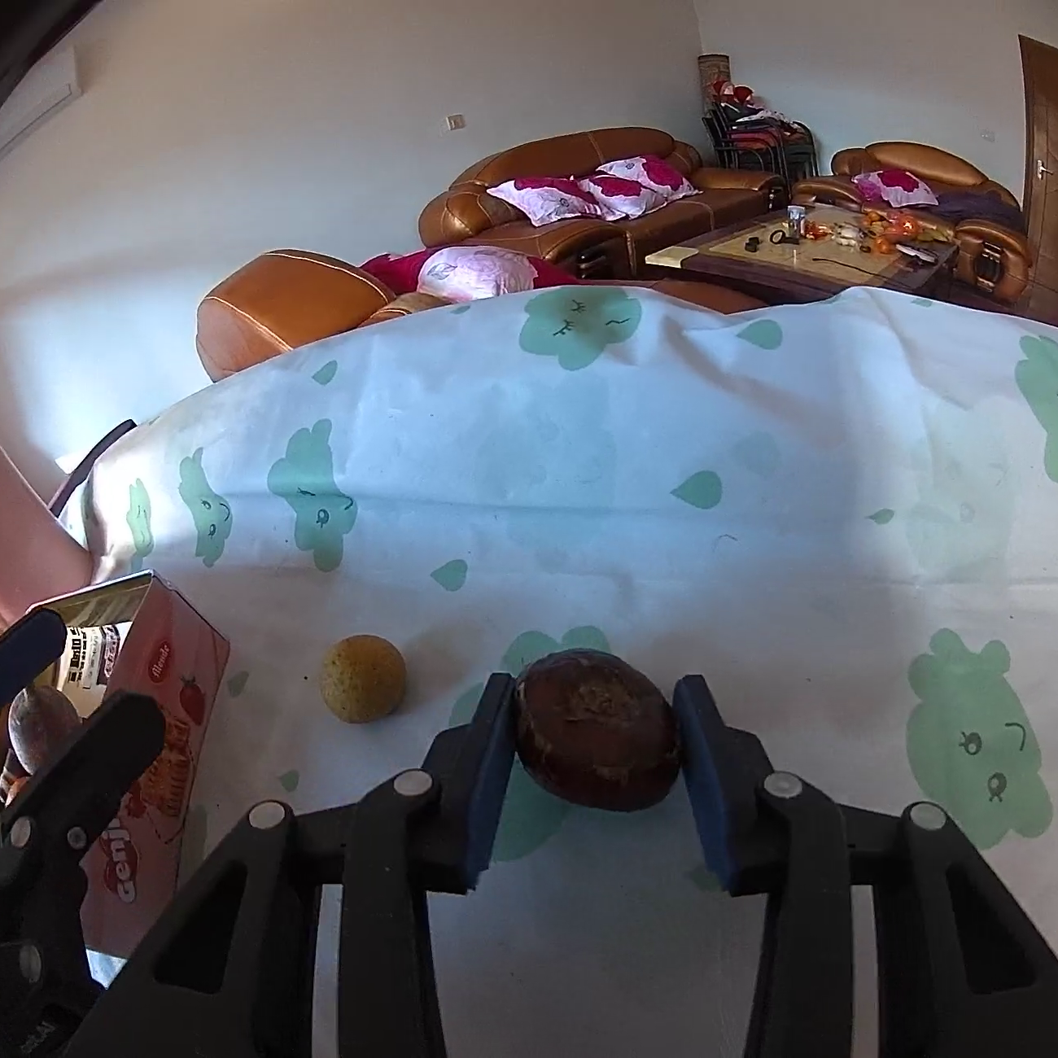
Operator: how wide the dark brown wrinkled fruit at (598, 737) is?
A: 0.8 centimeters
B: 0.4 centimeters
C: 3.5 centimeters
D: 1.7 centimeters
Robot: C
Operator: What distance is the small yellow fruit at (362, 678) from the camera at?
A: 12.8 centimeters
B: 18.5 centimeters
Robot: A
